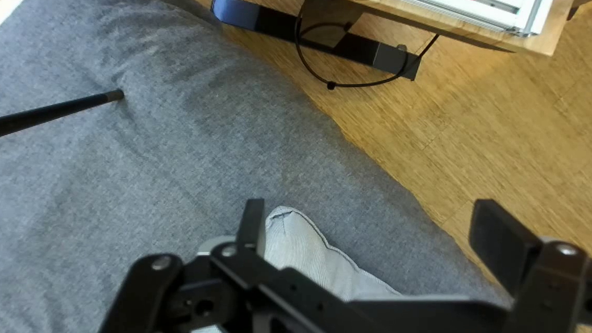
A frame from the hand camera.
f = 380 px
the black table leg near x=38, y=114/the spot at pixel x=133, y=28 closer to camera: The black table leg near x=38, y=114
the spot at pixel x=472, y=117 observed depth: 113 cm
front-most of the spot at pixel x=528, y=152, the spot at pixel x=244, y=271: The spot at pixel x=244, y=271
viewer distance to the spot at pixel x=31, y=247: 80 cm
